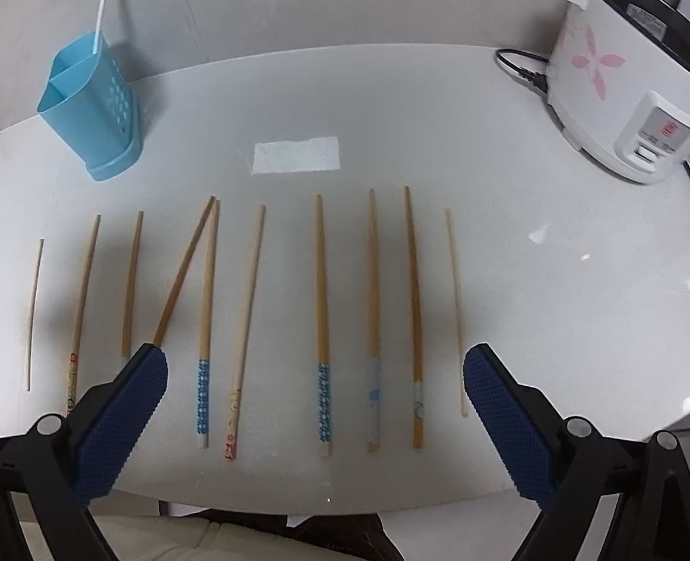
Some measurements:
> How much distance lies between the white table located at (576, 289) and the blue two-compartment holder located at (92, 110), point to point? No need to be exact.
About 0.54 meters apart.
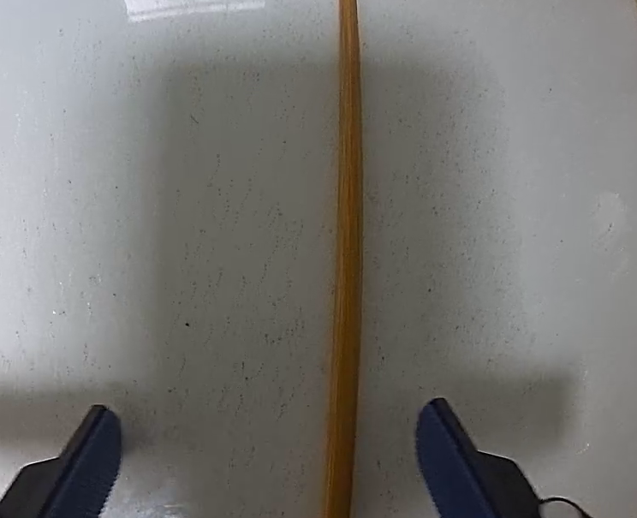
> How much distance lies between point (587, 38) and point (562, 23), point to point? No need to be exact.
About 0.01 meters apart.
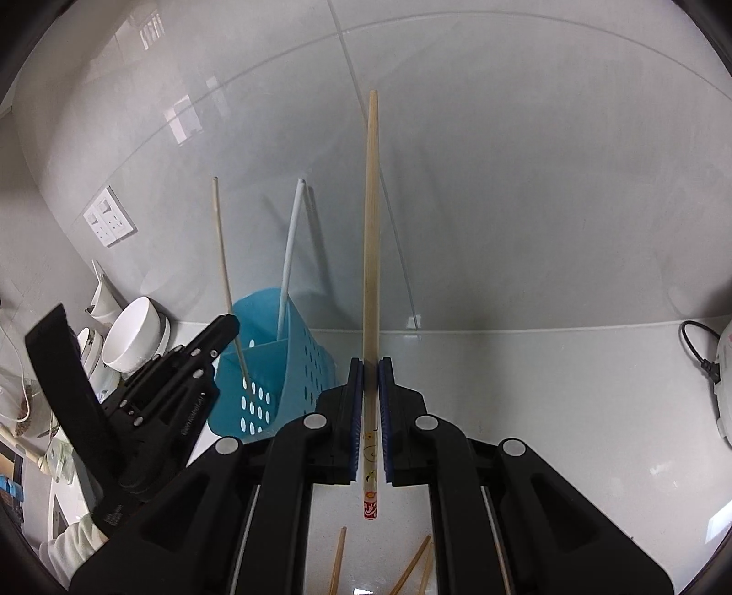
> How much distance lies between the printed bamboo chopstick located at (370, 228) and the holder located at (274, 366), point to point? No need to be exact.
About 0.21 meters apart.
